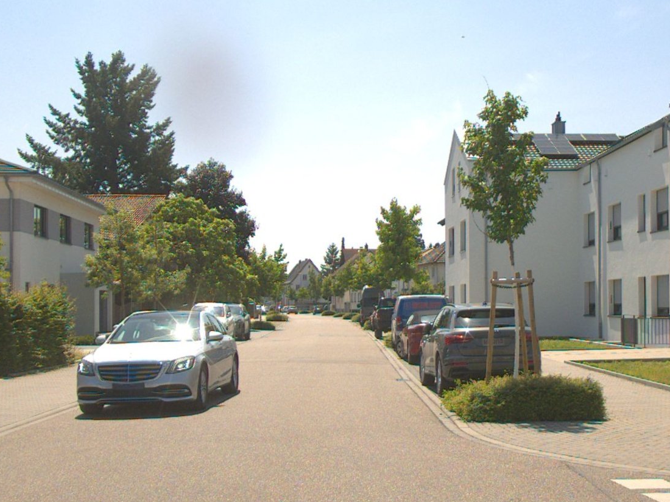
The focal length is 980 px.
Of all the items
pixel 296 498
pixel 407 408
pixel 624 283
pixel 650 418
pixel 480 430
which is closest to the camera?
pixel 296 498

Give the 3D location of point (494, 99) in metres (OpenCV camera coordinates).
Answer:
(2.41, -2.18, 14.82)

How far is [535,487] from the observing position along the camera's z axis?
8.16m

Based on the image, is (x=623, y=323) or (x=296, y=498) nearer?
(x=296, y=498)

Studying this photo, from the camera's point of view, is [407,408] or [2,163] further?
[2,163]

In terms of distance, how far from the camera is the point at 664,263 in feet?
108

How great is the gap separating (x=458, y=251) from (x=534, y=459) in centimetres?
3802

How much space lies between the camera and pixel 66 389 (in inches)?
792

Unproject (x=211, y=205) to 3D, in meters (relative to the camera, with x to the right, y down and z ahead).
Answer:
(-9.74, -3.41, 78.45)

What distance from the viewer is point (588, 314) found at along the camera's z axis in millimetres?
43081

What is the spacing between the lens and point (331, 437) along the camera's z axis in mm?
11760

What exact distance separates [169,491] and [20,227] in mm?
32647

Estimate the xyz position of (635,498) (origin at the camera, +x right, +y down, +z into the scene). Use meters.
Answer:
(2.40, 1.89, 7.70)

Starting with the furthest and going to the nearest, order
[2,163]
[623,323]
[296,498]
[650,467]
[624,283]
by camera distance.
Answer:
[2,163] → [624,283] → [623,323] → [650,467] → [296,498]

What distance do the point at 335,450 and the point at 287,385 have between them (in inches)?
384

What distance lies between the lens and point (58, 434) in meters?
12.9

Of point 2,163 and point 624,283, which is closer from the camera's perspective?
point 624,283

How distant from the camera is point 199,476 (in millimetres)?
8980

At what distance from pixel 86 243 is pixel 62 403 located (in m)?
33.1

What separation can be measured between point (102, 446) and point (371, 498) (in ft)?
15.0

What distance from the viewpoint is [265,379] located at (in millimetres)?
22320

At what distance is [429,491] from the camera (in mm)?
7937

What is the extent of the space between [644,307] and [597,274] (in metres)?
5.58
